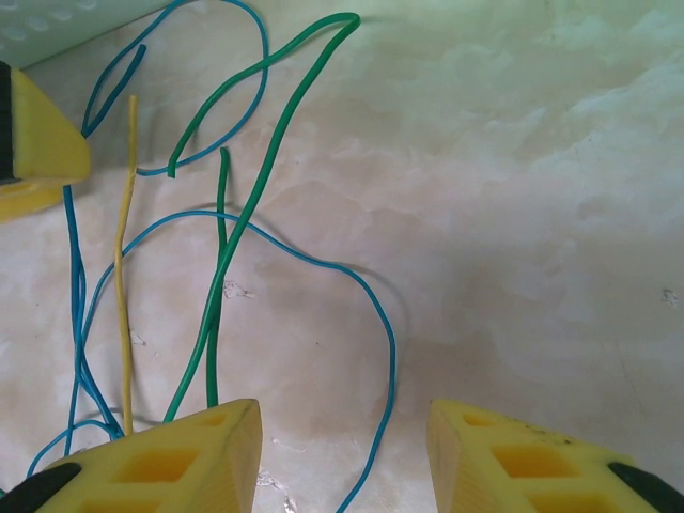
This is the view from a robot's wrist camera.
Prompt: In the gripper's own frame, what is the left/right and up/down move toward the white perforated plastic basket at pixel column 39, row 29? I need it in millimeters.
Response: 152 mm left, 86 mm up.

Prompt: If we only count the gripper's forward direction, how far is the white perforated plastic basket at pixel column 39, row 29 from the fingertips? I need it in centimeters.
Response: Approx. 17.1 cm.

